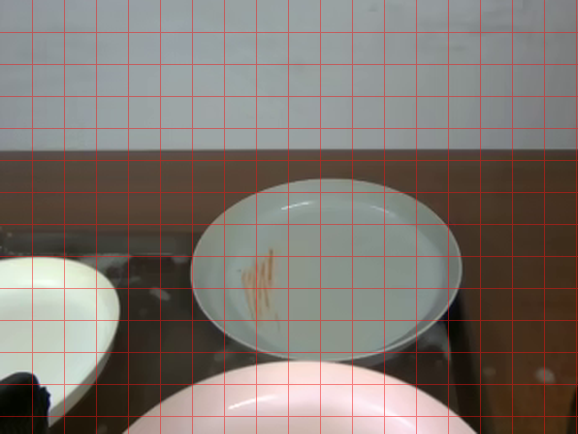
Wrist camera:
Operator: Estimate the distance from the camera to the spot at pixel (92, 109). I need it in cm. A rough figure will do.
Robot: 64 cm
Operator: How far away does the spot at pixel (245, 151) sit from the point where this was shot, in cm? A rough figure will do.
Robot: 64 cm
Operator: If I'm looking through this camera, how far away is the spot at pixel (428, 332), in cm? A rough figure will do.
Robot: 35 cm
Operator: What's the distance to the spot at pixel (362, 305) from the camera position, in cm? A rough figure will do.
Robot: 38 cm
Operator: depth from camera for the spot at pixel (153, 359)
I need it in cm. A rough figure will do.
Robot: 35 cm
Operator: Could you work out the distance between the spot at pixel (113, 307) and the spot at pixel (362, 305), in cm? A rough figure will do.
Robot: 17 cm
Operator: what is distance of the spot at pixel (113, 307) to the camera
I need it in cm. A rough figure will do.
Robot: 37 cm
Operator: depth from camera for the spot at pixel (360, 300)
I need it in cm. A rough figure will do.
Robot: 38 cm
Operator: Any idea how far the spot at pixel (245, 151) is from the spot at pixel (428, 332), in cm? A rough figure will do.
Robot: 35 cm
